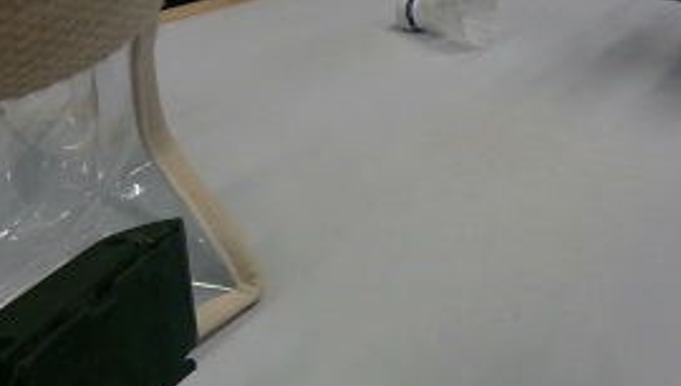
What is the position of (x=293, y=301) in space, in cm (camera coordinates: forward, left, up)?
(20.9, 1.7, -4.1)

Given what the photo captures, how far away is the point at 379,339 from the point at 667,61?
347 mm

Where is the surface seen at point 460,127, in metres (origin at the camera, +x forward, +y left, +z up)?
(0.318, -0.071, 0.038)

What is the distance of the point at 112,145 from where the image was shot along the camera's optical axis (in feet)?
1.035

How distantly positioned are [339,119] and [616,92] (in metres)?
0.189

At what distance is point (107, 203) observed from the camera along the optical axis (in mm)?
271

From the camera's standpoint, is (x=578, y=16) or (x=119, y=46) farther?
(x=578, y=16)

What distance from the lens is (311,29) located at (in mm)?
477

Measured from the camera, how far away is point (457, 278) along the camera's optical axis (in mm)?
212

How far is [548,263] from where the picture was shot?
21.6cm

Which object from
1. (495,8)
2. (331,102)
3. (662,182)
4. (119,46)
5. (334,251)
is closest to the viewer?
(119,46)

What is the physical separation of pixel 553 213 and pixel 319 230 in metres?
0.108

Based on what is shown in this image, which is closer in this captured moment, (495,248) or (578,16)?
(495,248)

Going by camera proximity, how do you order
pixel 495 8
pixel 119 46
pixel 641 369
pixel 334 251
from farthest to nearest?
1. pixel 495 8
2. pixel 334 251
3. pixel 641 369
4. pixel 119 46

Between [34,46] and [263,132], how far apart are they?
245 millimetres

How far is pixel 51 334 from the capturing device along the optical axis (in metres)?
0.064

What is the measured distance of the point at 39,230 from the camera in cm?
25.5

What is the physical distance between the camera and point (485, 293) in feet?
0.673

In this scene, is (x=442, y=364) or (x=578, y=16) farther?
(x=578, y=16)

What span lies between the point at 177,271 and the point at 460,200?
0.187m

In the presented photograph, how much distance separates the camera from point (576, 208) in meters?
0.247

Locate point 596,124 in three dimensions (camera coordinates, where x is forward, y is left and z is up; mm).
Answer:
(316, -154, 41)
